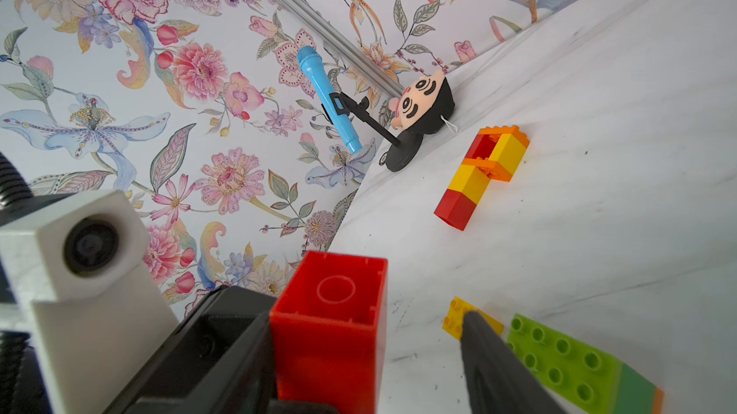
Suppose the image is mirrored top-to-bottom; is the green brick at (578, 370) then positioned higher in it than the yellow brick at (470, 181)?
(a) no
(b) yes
b

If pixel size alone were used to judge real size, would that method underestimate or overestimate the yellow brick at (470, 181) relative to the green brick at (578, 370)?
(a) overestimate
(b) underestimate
b

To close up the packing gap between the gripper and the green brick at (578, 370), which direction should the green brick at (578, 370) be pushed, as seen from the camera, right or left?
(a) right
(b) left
b

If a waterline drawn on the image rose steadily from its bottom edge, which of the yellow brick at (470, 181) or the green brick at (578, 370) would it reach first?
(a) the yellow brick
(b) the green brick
b

